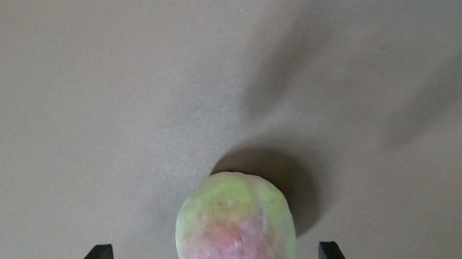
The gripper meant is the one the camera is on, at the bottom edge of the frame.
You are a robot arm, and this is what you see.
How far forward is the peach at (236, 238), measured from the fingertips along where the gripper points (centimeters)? 1.3
